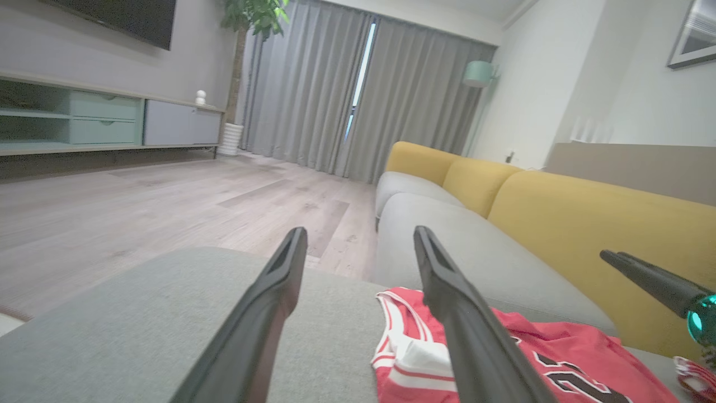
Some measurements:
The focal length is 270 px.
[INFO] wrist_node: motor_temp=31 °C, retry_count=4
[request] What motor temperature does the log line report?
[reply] 31 °C
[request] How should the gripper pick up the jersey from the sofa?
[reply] Pinch a raised fold of the fabric and lift slowly so it doesn't snag or drag.
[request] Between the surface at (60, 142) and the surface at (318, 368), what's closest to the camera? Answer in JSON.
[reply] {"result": "surface at (318, 368)"}
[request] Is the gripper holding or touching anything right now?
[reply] Its jaws are open with nothing held between them, though one jaw is over or near the red jersey.
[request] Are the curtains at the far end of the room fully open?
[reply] No, they are nearly closed.
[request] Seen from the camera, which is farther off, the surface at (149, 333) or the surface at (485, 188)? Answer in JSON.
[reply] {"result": "surface at (485, 188)"}
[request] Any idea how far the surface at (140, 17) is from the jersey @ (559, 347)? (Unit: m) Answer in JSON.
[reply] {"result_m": 2.748}
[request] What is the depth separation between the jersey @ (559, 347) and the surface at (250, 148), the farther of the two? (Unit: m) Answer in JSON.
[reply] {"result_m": 3.328}
